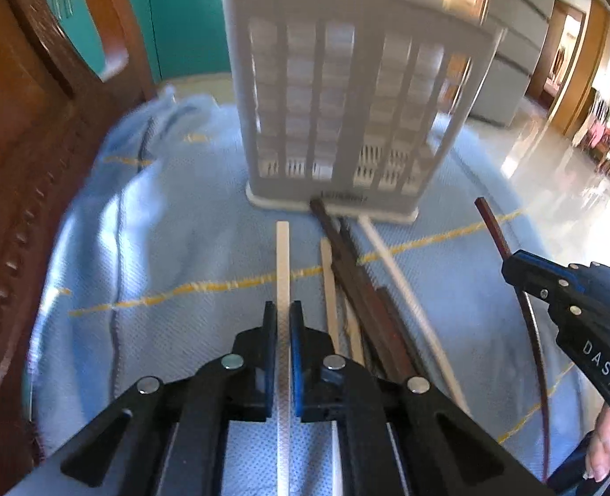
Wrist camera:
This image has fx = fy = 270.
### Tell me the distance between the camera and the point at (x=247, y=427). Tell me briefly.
Roughly 11.3 cm from the viewpoint.

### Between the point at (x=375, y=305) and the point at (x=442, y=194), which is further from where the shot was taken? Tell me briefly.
My answer is the point at (x=442, y=194).

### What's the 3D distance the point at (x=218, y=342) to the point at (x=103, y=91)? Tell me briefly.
About 18.6 cm.

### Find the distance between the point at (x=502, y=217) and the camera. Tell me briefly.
Its depth is about 21.3 cm.

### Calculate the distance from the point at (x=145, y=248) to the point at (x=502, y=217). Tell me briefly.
Estimated: 30.6 cm.

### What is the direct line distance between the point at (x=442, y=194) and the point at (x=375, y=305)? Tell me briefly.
About 13.5 cm.

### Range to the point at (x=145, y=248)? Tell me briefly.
I'd estimate 15.8 cm.

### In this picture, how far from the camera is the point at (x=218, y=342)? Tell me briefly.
Roughly 13.4 cm.

